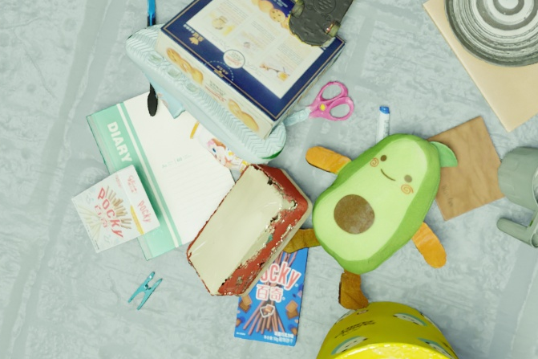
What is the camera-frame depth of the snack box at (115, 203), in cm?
96.2
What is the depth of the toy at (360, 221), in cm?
93.9
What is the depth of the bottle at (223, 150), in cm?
97.7
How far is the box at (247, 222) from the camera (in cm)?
93.9
